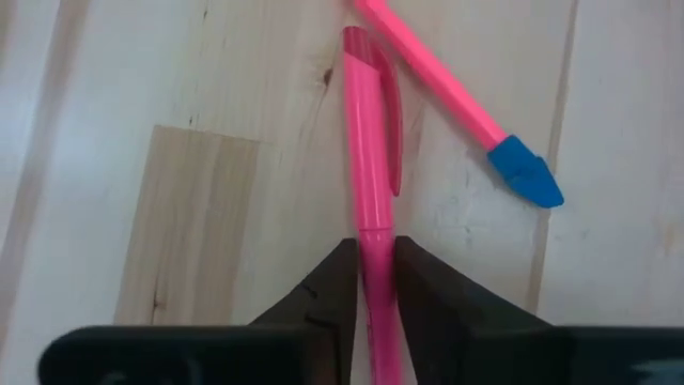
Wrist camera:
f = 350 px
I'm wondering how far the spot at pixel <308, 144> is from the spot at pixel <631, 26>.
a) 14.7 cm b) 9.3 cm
b)

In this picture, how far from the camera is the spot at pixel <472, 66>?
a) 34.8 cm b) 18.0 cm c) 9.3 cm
c)

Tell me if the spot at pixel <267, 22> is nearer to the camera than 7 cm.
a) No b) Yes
a)

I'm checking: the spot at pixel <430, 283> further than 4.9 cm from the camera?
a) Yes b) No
a)

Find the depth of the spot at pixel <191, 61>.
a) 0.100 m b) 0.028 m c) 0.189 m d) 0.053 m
a)

